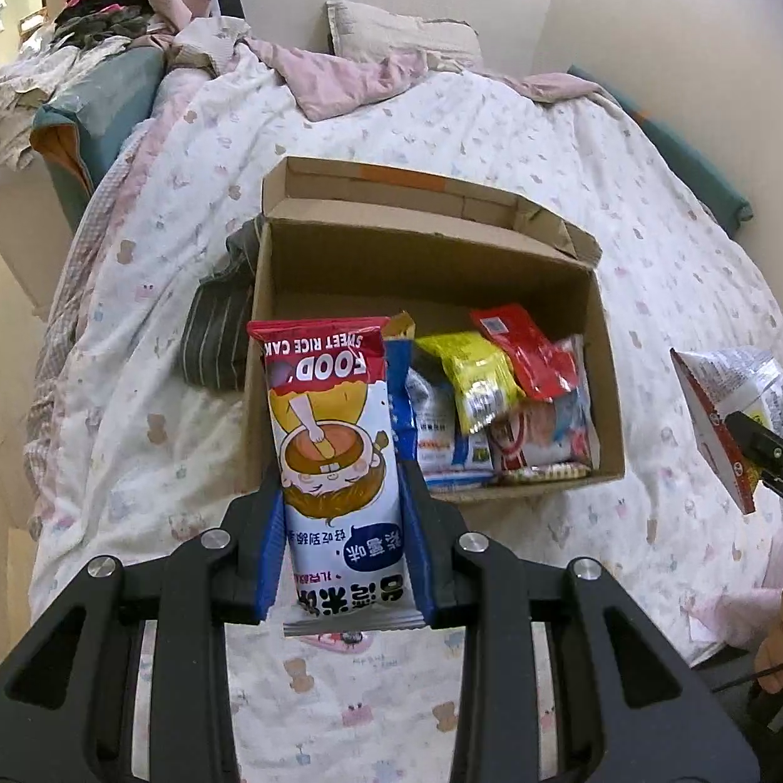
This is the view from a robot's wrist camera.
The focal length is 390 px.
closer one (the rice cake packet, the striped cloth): the rice cake packet
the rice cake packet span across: 3.2 centimeters
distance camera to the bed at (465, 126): 63.4 centimeters
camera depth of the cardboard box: 26.6 centimeters
